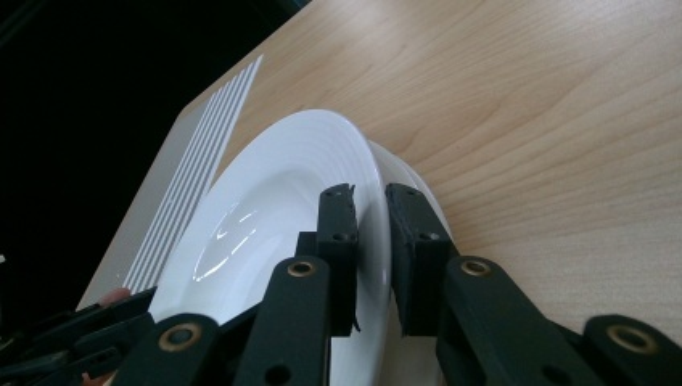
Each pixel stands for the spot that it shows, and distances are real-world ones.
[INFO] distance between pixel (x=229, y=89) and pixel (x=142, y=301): 0.417 m
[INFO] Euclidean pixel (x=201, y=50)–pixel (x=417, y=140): 1.521 m
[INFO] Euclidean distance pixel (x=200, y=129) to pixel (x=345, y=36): 0.317 m
